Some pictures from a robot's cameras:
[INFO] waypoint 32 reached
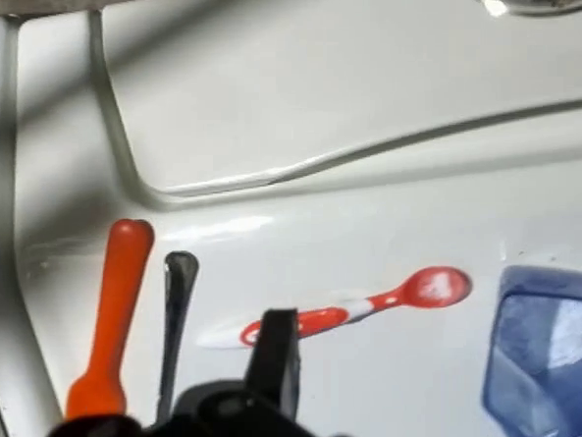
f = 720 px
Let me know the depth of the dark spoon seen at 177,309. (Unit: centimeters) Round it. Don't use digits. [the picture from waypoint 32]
Forty-five centimetres
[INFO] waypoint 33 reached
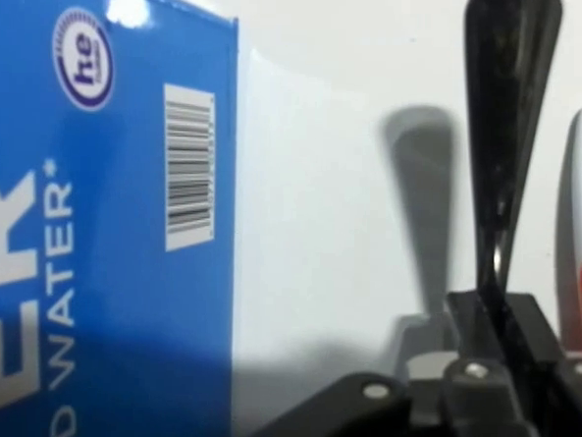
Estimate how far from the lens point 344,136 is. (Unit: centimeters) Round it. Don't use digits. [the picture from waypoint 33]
Twenty-one centimetres
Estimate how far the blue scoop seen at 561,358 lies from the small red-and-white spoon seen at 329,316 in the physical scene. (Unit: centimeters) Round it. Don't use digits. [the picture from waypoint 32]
Thirteen centimetres
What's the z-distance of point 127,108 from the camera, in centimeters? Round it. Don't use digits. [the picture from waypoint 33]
Sixteen centimetres
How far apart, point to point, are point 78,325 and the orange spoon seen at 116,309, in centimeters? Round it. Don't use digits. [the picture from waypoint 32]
Four centimetres
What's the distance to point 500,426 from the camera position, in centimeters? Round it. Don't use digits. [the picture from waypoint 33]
Ten centimetres
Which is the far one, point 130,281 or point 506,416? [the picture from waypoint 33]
Point 130,281
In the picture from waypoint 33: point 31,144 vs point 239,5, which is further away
Point 239,5
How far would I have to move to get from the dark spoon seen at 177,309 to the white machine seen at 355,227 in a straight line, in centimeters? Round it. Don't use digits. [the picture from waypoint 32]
Thirteen centimetres
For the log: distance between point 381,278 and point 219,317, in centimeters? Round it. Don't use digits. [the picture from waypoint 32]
Ten centimetres
